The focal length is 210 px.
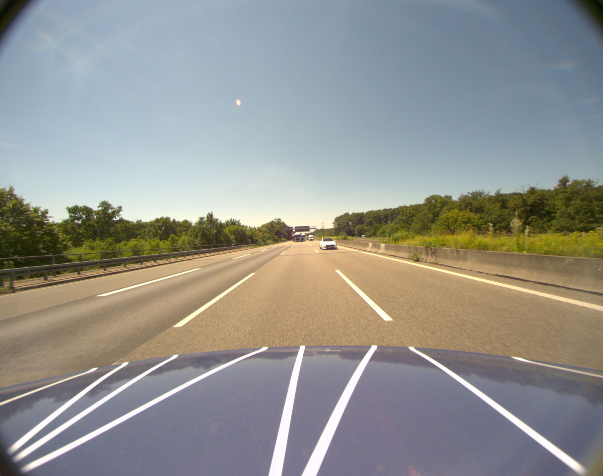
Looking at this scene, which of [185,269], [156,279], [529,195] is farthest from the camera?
[529,195]

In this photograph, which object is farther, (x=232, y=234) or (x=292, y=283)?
(x=232, y=234)

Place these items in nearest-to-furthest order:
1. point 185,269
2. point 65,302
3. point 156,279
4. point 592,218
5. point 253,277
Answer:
1. point 65,302
2. point 253,277
3. point 156,279
4. point 185,269
5. point 592,218

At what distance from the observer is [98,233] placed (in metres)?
76.3

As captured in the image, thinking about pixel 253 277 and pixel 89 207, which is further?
pixel 89 207

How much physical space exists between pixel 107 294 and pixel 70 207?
10401 cm

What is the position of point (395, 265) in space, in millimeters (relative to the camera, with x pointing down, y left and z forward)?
(1272, -4724, 10793)

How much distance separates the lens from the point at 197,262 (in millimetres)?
17456

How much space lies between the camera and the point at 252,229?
6242 centimetres

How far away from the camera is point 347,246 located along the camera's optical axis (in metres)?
30.1

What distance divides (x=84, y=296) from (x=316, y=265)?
945 centimetres

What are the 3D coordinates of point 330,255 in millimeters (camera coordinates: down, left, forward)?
(1277, -2370, 18197)

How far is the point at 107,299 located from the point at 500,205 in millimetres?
80578

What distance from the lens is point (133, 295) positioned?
273 inches

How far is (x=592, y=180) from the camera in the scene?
52131 mm

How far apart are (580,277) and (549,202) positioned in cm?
8469

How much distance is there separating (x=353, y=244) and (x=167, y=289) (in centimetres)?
2220

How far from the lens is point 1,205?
11.1m

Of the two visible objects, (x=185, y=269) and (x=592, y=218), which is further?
(x=592, y=218)

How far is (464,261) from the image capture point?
28.1 feet

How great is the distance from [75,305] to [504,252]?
13.5 m

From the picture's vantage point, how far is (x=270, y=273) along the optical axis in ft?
33.0

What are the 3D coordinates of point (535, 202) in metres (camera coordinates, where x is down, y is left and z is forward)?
(-10.72, -66.08, 60.19)
